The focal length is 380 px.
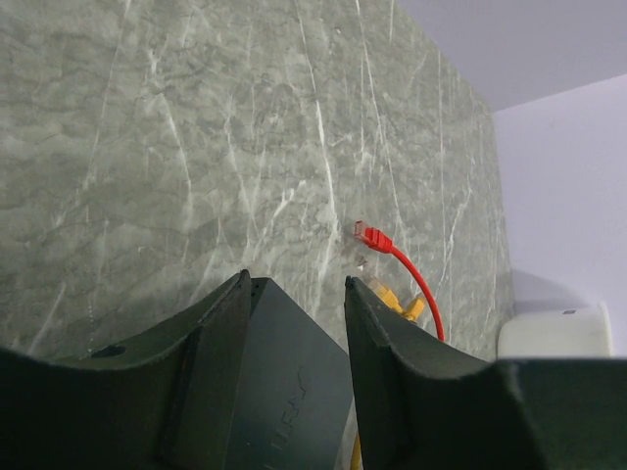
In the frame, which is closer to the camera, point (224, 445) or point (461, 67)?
point (224, 445)

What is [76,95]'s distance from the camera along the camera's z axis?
0.483ft

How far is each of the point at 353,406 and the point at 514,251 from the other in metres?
0.67

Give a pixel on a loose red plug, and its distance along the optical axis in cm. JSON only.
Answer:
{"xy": [371, 236], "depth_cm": 30.2}

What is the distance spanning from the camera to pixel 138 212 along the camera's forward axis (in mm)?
162

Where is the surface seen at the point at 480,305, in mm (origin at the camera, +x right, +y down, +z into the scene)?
(248, 101, 562)

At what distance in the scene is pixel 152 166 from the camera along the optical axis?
169 mm

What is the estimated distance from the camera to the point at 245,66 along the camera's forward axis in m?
0.22

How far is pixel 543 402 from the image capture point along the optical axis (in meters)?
0.03

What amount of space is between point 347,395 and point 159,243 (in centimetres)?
14.0

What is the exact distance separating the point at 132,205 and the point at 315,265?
0.420ft

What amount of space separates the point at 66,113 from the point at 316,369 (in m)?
0.17

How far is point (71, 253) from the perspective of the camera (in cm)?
14.0

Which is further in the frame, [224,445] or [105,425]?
[224,445]

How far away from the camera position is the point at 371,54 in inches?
14.21

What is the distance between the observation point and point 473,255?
563mm

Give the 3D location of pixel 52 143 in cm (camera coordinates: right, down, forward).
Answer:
(-9.5, -3.4, 13.9)
